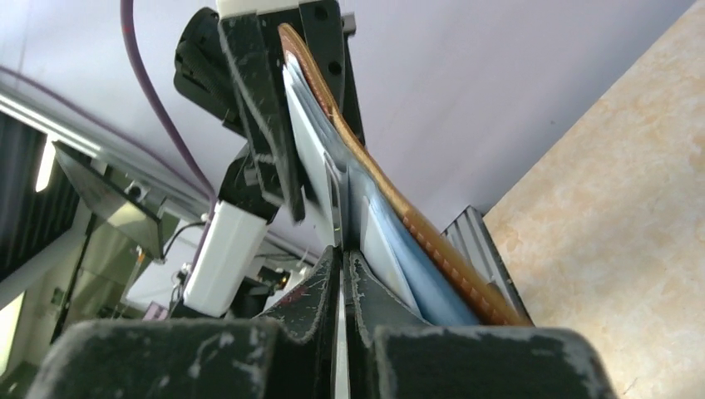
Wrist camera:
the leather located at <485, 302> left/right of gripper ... right
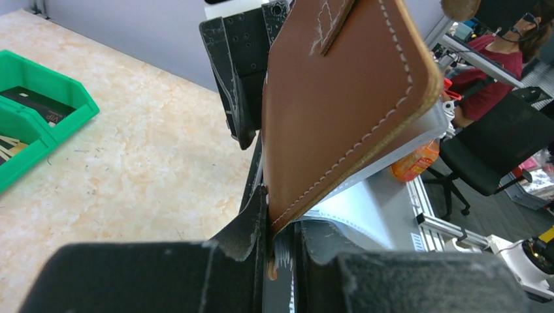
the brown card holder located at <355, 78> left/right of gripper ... right
